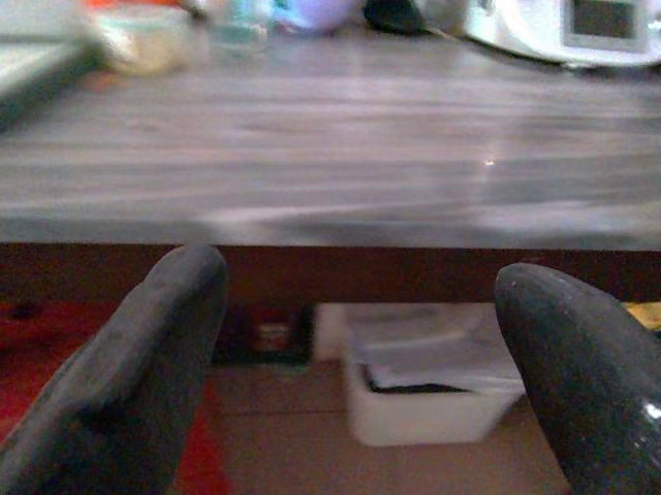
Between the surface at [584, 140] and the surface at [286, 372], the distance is 0.81 m.
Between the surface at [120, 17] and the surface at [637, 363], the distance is 0.44 m.
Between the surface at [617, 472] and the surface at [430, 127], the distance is 0.30 m.
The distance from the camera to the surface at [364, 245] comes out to 0.21 m.
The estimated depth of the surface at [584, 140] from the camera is 0.34 m.
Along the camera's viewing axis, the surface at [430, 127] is 0.33 m out.
